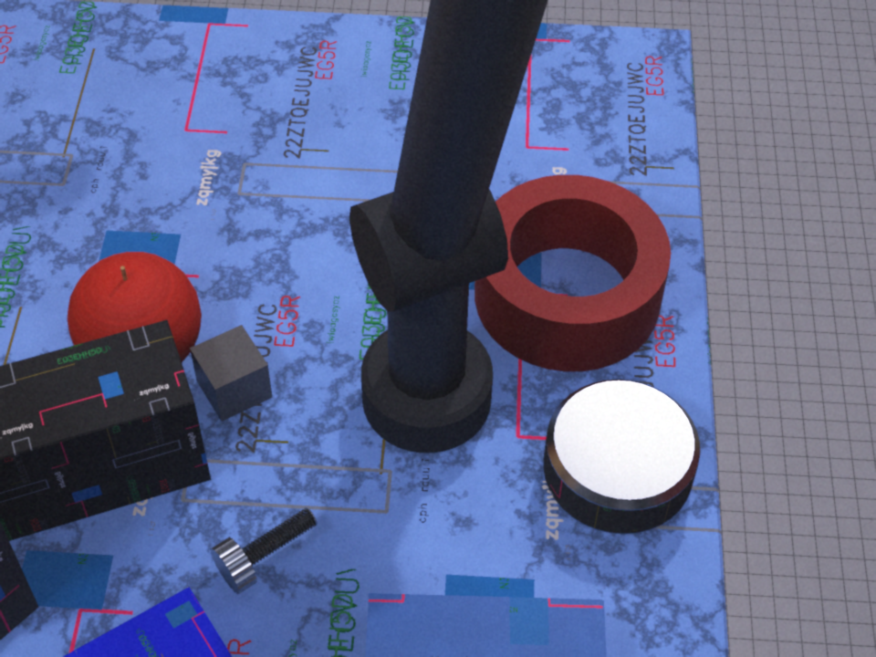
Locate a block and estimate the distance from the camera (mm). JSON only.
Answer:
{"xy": [231, 372], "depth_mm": 853}

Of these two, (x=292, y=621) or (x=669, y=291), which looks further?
(x=669, y=291)

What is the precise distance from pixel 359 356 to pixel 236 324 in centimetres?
7.9

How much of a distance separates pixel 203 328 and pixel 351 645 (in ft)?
0.75

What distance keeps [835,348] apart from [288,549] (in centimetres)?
107.4

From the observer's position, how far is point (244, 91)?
40.73 inches

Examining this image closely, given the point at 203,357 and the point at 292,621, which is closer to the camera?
the point at 292,621

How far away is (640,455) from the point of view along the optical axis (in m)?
0.82

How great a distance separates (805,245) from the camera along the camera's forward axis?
6.028ft

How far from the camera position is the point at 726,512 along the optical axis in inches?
63.48

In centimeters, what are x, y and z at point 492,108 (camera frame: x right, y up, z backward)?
(2.2, 9.0, -61.1)

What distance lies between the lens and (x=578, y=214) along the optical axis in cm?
92.6

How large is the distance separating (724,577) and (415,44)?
75.0cm

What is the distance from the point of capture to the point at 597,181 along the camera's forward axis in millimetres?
924

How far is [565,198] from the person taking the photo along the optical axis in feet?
3.00

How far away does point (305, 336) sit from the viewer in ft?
2.99

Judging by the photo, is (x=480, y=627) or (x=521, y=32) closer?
(x=521, y=32)

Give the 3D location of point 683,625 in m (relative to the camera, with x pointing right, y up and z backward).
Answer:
(0.130, -0.158, -0.799)
